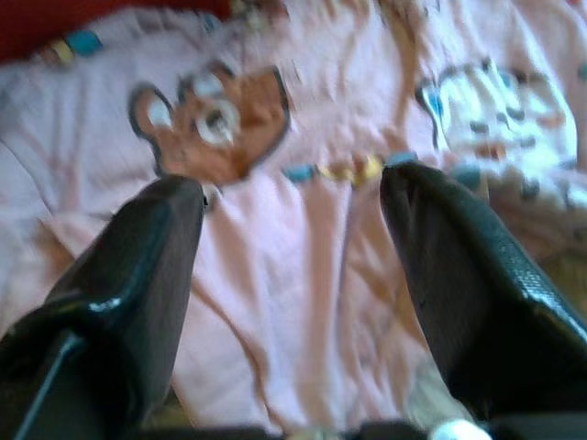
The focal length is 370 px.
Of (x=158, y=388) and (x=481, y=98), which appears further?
(x=481, y=98)

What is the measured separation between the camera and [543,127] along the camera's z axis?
1.351ft

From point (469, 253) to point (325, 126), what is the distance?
0.38m

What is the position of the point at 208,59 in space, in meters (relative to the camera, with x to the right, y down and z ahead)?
(-0.114, -0.219, 0.504)

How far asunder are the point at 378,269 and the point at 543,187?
0.14m

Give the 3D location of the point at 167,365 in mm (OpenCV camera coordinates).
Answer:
(-26, 31, 77)

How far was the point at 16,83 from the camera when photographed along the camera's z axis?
0.37 metres

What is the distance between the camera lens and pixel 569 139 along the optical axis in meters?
0.40

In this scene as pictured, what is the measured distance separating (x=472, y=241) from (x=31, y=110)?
40.5cm

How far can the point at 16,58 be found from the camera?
41.6cm

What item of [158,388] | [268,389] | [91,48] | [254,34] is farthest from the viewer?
[254,34]

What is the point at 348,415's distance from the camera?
262 mm

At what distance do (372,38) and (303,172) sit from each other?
0.854 ft

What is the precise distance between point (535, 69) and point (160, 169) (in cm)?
48.2

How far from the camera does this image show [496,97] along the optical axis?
442mm

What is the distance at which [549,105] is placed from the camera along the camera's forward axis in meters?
0.43

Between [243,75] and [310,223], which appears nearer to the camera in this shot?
[310,223]

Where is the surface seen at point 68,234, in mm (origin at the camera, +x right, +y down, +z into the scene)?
(-180, 14, 295)

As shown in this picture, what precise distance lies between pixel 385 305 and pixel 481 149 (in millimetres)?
229

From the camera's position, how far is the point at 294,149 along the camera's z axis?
0.40m

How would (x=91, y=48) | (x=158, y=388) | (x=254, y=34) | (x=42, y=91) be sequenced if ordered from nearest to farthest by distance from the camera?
1. (x=158, y=388)
2. (x=42, y=91)
3. (x=91, y=48)
4. (x=254, y=34)

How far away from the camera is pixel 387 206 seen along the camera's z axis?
10.1cm

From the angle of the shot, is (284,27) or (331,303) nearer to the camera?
(331,303)
